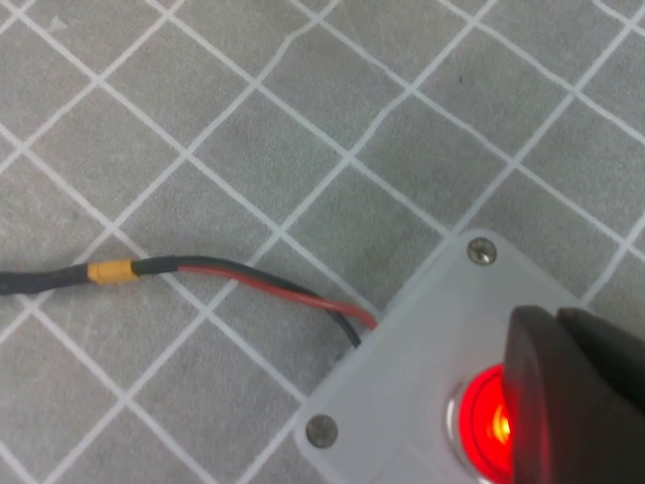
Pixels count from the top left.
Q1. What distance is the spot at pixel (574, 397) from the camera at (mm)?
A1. 68 millimeters

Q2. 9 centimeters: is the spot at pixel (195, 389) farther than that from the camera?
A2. Yes

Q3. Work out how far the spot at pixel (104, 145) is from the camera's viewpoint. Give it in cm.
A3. 23.5 centimeters

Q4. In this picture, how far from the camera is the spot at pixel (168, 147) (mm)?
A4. 234 millimeters

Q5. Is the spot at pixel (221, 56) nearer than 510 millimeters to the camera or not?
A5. Yes

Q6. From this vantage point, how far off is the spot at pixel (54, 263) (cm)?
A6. 22.3 centimeters

